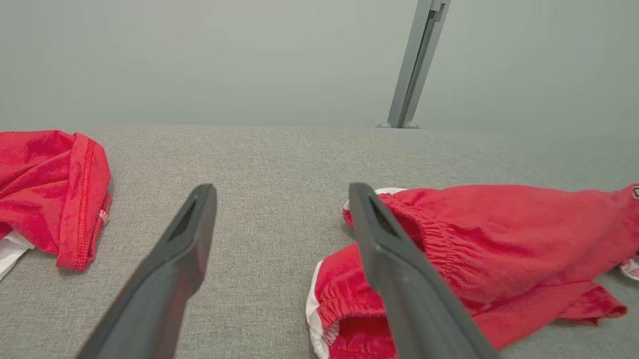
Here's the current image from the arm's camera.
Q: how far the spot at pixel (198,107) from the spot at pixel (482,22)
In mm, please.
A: Just about 627 millimetres.
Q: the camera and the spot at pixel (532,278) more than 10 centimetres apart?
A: yes
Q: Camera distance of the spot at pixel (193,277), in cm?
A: The depth is 7.9 centimetres.
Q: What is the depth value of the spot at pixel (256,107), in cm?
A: Looks like 73.0 centimetres.
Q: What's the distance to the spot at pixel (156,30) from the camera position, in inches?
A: Maybe 23.9 inches.
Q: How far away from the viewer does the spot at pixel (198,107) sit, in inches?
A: 27.9 inches or so.
